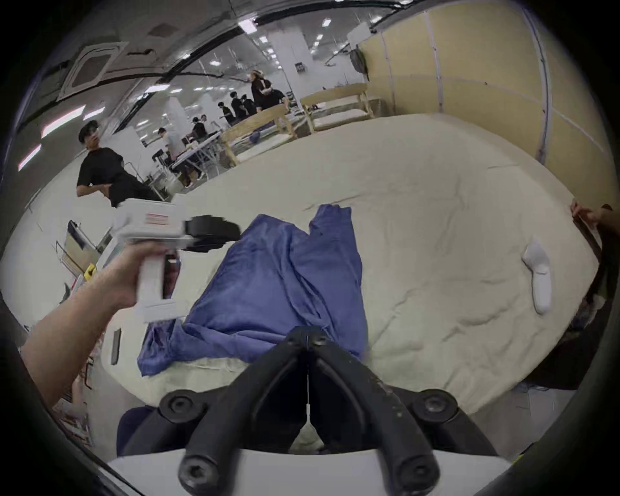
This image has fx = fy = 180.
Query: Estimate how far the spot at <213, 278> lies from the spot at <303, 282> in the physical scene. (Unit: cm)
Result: ~23 centimetres
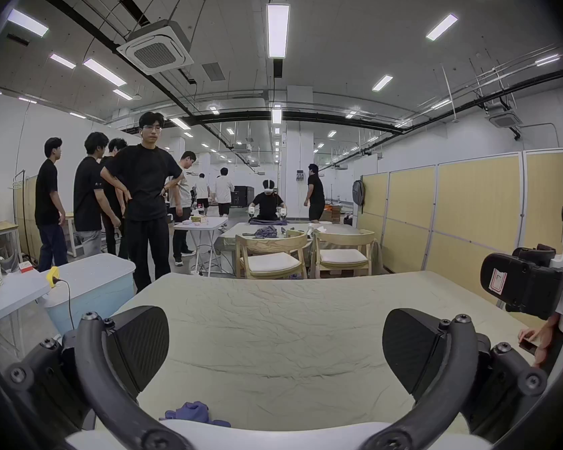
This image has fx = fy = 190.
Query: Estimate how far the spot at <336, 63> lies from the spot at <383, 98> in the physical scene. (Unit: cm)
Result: ~299 centimetres
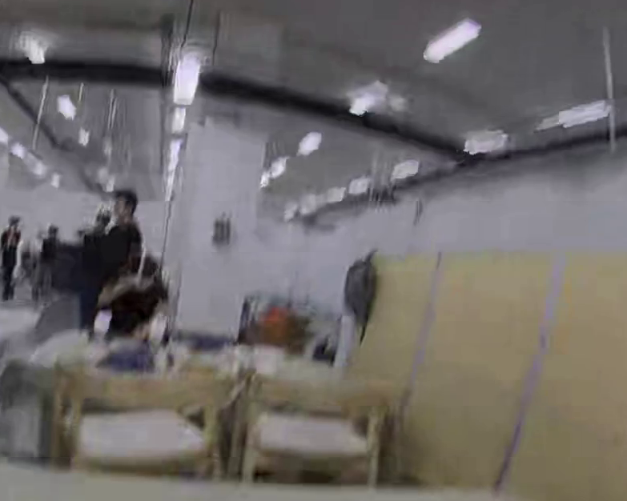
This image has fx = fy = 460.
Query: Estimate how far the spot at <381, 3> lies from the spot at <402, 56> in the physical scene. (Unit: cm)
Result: ~147 centimetres
